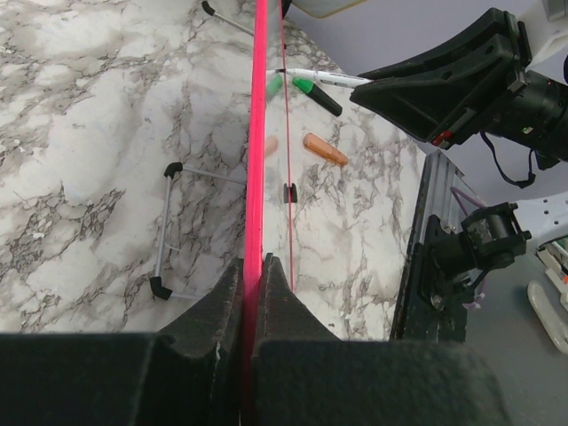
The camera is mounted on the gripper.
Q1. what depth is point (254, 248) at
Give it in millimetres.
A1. Depth: 128 mm.

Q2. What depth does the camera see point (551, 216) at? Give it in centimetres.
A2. It's roughly 53.6 cm from the lens.

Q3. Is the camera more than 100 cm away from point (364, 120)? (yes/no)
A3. no

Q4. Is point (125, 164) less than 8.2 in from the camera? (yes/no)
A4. no

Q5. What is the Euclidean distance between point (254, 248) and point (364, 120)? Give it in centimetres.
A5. 66.5 cm

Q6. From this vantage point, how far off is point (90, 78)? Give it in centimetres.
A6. 41.8 cm or so.

